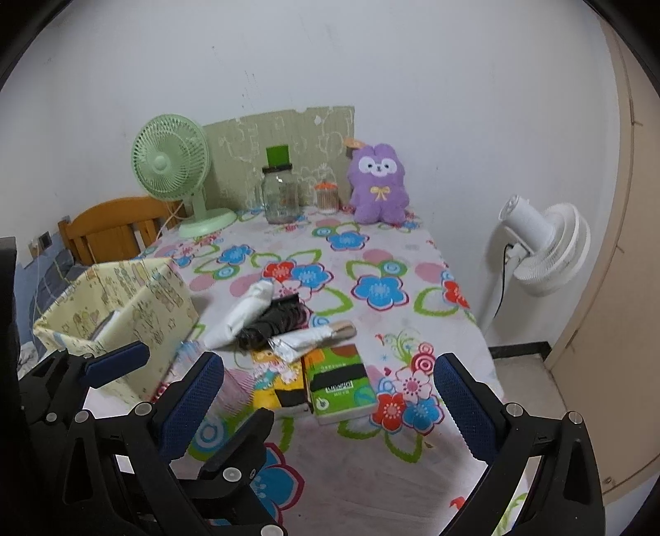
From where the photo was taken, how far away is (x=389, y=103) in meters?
0.521

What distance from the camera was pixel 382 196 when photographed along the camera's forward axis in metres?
0.531

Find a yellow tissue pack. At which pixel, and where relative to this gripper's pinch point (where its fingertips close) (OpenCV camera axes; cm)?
[274,385], offset (-4.8, 5.3, 7.6)

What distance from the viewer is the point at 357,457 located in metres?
0.169

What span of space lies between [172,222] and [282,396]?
77.2 centimetres

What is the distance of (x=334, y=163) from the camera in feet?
2.073

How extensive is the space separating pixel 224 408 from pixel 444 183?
2.348 ft

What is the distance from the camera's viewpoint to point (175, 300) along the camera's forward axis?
0.872 ft

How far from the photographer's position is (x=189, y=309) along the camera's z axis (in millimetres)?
298

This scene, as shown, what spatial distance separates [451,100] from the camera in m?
0.484

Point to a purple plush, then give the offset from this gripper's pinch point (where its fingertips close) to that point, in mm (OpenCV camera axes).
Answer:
(378,183), offset (111, -258, 403)

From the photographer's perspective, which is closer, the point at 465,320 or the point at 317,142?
the point at 465,320

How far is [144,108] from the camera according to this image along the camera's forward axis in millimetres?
522

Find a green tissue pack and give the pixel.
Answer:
(336, 379)

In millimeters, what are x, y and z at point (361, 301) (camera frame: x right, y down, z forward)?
(44, 25, 335)

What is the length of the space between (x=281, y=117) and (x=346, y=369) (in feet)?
2.103

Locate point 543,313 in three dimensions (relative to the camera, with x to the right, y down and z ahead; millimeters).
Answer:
(968, 137, 834)

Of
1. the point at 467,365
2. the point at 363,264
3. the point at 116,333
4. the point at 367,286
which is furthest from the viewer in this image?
the point at 363,264

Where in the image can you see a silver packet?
(305, 339)

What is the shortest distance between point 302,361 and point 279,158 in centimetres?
45.9

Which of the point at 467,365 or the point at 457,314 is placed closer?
the point at 467,365

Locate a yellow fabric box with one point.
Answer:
(123, 305)
